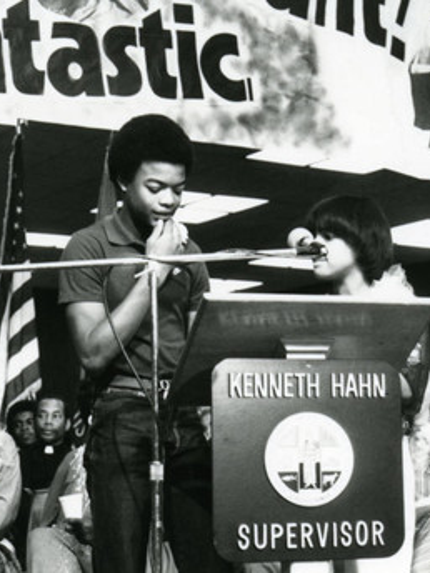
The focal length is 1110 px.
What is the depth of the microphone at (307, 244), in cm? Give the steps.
Opposite edges: (290, 231), (326, 254)
Actual size parallel to the image plane ≈ 7.4 cm
Apparent size = √((326 - 290)² + (254 - 231)²) = 43 px
Depth = focal length · actual size / apparent size = 1110 · 7.4 / 43 = 191.0 cm
